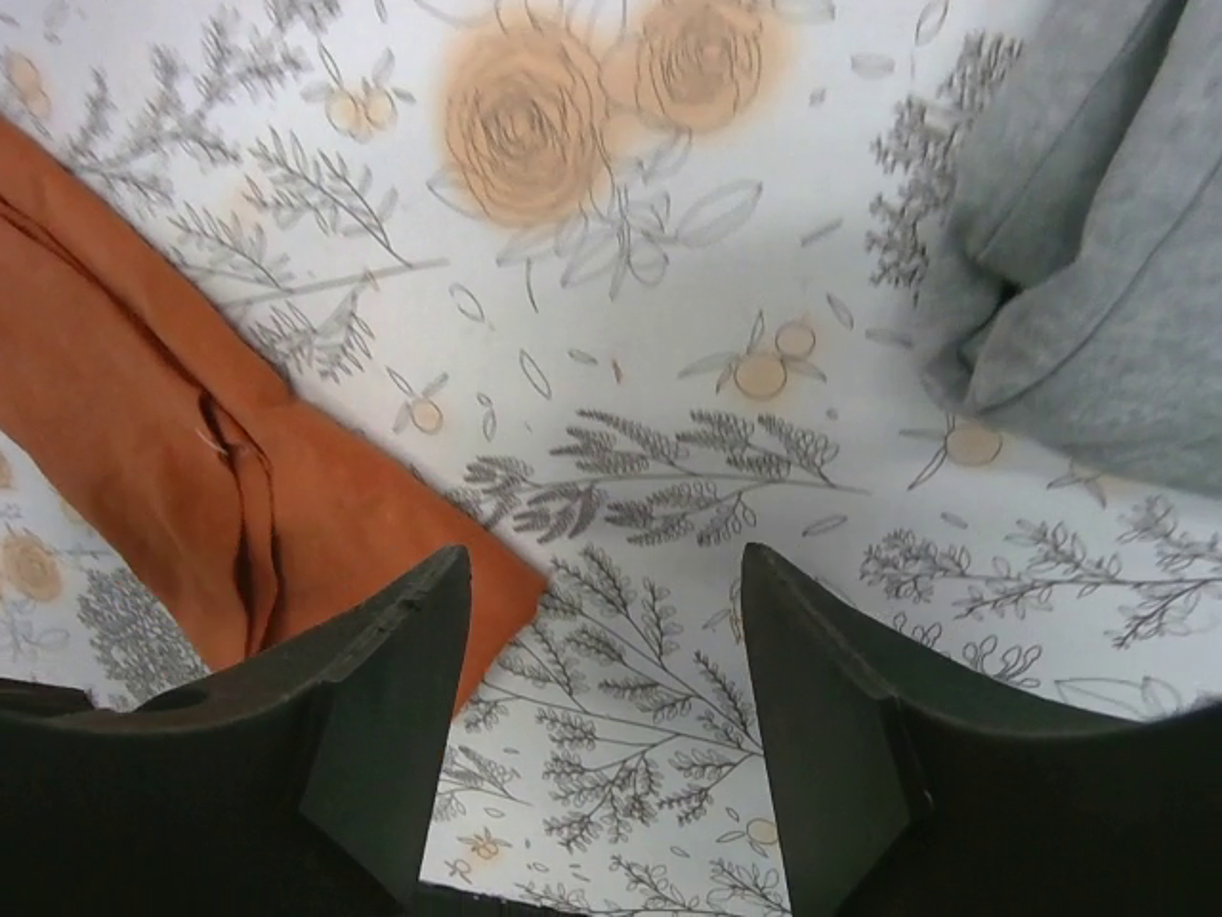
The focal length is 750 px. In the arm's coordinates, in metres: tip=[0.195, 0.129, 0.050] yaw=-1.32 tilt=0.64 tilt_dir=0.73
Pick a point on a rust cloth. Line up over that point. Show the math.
Rust cloth: at (256, 514)
Where the gripper would land: (662, 494)
Gap right in the picture ≈ -0.120 m
Gap up in the picture ≈ -0.017 m
Picture right, in the arm's axes = (cos(yaw), sin(yaw)) = (cos(-1.32), sin(-1.32)) = (0.248, -0.969)
Picture up, in the arm's axes = (-sin(yaw), cos(yaw)) = (0.969, 0.248)
Move = gap right * picture right + gap up * picture up = -0.120 * (0.248, -0.969) + (-0.017) * (0.969, 0.248) = (-0.046, 0.112) m
Goal = tip + move = (0.195, 0.129) + (-0.046, 0.112) = (0.149, 0.241) m
Length of the move = sqrt((-0.046)^2 + 0.112^2) = 0.121 m
Lined up before the move (within 0.02 m)? 0.121 >= 0.02, so no
